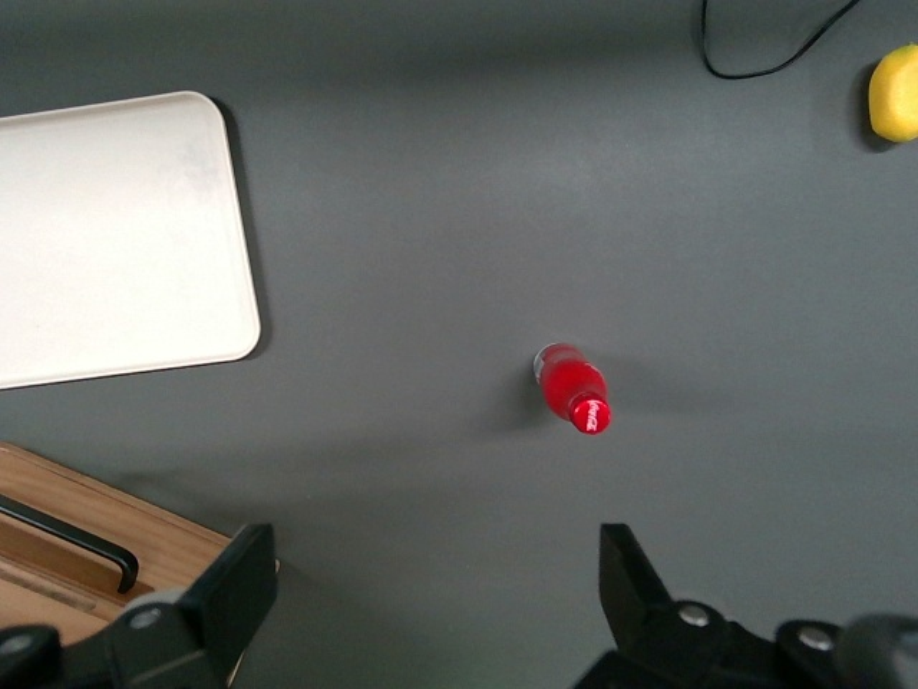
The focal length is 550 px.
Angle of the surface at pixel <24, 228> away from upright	90°
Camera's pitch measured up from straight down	9°
